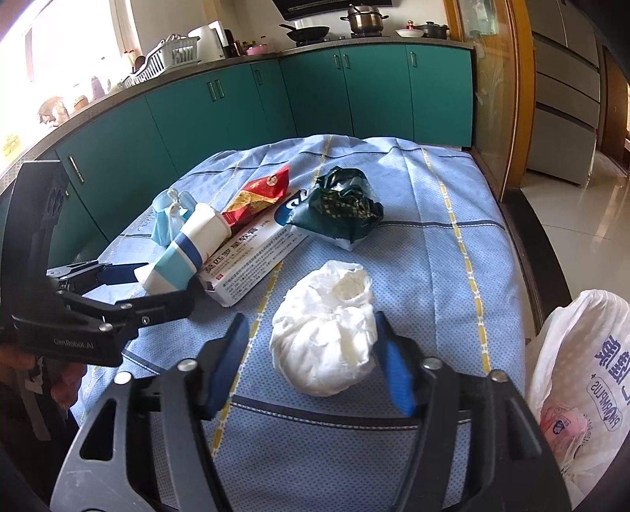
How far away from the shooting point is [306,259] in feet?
0.670

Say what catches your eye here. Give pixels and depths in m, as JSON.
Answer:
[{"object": "crumpled tissue", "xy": [327, 335], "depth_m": 0.104}]

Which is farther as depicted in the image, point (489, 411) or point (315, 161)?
point (315, 161)

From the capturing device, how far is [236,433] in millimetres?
111

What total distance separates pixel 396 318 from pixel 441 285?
0.044 m

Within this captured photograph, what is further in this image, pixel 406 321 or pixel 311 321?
pixel 406 321

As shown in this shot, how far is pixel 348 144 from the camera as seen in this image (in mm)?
373

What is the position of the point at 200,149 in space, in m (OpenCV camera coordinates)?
(-0.460, -0.439, 0.857)

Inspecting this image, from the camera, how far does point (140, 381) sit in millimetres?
63

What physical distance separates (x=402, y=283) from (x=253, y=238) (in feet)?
0.407

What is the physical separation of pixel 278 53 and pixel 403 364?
1822mm

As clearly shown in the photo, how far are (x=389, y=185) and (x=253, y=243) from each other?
0.559 ft

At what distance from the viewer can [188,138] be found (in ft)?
2.563

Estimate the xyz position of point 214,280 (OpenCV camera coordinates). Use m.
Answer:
(-0.072, 0.018, 0.170)

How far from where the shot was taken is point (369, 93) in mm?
1289

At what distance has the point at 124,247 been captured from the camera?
0.976 ft

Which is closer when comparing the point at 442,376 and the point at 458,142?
the point at 442,376

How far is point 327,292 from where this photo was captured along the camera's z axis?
0.119 metres
